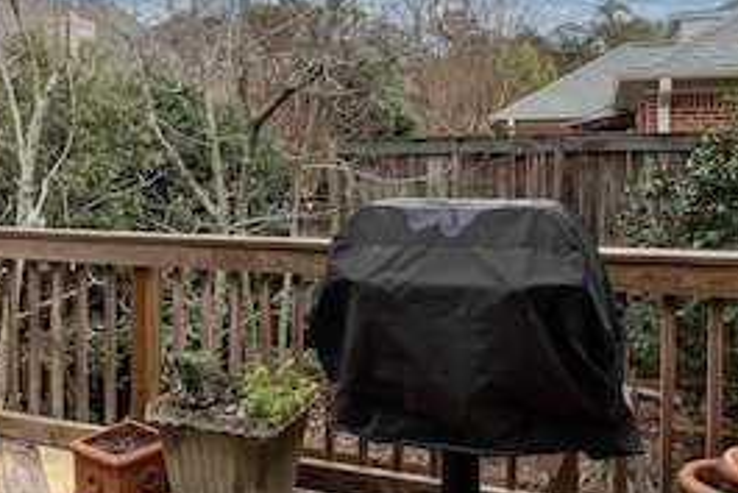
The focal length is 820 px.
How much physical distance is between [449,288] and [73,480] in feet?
6.26

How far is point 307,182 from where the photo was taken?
690 centimetres

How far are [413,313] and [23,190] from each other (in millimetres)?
4250

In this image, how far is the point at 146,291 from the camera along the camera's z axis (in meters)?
3.30

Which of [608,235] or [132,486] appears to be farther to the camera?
[608,235]

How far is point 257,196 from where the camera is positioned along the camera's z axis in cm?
656

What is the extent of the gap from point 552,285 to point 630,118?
13.4 metres

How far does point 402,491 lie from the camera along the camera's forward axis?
3008mm

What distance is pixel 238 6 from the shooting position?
18.2 ft

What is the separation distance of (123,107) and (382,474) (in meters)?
4.13

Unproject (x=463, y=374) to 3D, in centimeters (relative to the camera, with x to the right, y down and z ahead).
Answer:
(21, 29, 195)

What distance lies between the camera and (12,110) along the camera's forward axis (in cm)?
533

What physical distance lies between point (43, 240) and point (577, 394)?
244 centimetres

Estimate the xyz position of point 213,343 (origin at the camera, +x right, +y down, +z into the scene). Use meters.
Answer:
(-0.68, 0.41, 3.47)

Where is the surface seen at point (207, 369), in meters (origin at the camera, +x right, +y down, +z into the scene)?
(-0.57, 0.42, 2.83)

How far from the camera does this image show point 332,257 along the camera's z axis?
2155 mm

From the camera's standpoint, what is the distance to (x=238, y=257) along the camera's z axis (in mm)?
3094

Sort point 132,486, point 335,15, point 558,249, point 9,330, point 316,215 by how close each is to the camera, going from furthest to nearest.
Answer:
point 316,215 → point 335,15 → point 9,330 → point 132,486 → point 558,249

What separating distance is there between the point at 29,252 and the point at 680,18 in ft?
57.6

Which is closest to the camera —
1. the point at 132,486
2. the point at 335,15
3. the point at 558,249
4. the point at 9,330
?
the point at 558,249

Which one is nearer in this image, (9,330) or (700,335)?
(9,330)

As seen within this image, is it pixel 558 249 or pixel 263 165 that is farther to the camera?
pixel 263 165

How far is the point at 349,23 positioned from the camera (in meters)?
5.75
